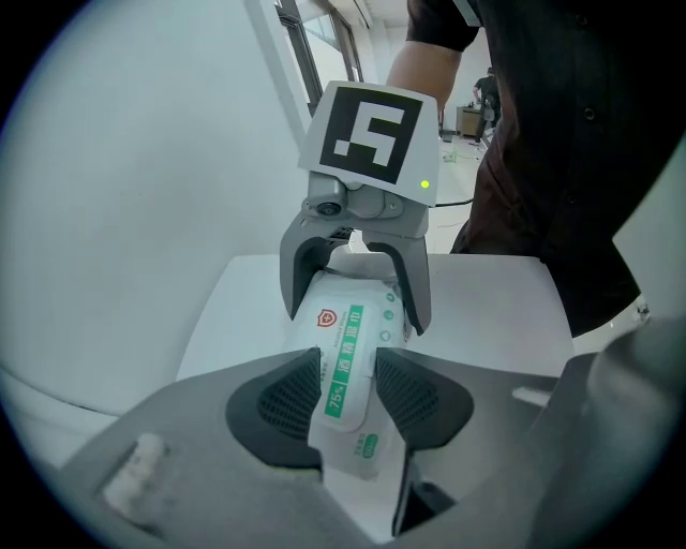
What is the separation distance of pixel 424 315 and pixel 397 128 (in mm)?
135

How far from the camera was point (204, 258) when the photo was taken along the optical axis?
269mm

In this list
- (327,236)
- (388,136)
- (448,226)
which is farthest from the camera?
(448,226)

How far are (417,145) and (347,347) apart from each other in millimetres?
133

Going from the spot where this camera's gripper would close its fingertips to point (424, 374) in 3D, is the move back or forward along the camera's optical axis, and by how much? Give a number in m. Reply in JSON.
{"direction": "back", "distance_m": 0.049}

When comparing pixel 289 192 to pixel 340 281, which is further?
pixel 289 192

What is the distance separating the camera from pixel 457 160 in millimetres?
2052

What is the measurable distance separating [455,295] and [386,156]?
20.3 centimetres

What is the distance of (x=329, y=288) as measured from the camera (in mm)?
150

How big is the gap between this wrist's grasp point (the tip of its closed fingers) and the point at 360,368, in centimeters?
2.2

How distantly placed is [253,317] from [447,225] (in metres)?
1.637

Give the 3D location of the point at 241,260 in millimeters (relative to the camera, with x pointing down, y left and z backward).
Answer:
(-20, 225, -315)

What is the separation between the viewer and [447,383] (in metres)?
0.051

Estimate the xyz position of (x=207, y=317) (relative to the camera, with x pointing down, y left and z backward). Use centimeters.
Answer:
(9.2, 25.9, -24.2)

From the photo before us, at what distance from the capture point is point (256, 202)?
0.387m

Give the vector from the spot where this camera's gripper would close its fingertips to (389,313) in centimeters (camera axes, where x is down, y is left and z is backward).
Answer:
(-1.7, -2.8, -1.5)

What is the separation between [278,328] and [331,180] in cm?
19.5

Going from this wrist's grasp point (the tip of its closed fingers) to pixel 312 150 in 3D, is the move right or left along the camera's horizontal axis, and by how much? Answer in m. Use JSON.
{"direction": "left", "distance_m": 0.027}

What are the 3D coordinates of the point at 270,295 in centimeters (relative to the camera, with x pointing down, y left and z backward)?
(4.2, 11.8, -24.0)

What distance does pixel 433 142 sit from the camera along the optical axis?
6.3cm

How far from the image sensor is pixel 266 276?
0.267 m

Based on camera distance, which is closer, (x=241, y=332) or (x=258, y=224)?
(x=241, y=332)

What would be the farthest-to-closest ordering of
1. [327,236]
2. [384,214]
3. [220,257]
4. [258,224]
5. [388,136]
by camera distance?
[258,224], [220,257], [327,236], [384,214], [388,136]

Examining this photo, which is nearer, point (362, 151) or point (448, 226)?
point (362, 151)

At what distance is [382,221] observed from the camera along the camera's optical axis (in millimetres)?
113

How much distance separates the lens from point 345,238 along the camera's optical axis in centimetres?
15.8

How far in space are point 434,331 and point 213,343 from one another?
12.98 inches
